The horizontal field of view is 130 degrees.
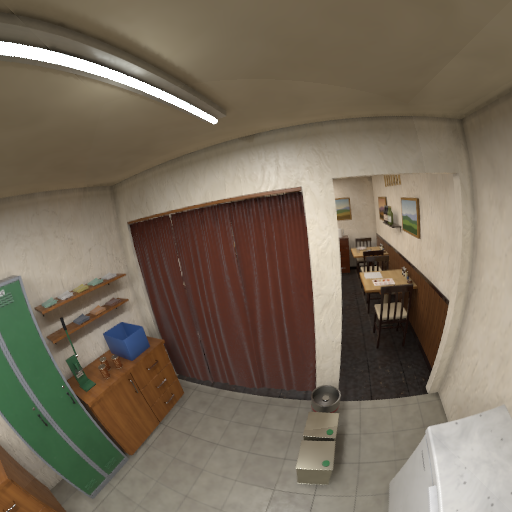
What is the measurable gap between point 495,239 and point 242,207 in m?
1.831

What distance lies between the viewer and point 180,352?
2.286 m

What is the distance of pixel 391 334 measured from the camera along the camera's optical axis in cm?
257.9

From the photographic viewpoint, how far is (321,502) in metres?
0.821

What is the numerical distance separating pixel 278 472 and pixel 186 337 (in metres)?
1.601

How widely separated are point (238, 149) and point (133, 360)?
6.358 ft

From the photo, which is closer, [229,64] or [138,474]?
[229,64]

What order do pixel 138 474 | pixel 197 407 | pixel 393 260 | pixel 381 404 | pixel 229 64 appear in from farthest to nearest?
pixel 393 260
pixel 197 407
pixel 381 404
pixel 138 474
pixel 229 64

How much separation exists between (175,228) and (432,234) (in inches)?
100.88

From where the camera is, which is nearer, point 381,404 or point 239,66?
point 239,66

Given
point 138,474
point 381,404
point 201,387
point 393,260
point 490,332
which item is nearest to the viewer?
point 490,332

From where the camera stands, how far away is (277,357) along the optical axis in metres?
1.958

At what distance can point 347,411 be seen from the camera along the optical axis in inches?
64.14

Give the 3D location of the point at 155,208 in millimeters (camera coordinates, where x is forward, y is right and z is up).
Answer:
(1857, -904, 427)

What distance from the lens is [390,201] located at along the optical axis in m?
3.390

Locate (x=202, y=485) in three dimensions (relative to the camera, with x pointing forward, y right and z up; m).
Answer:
(1.054, -0.414, -1.775)

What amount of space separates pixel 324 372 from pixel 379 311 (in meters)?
1.221

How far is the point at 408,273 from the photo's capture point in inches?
106.45

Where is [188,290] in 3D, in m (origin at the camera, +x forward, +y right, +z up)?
(2.033, -0.633, -0.324)

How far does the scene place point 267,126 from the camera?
4.272 feet

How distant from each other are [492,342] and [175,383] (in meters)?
2.785

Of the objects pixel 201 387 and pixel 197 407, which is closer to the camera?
pixel 197 407

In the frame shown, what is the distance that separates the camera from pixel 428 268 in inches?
79.08
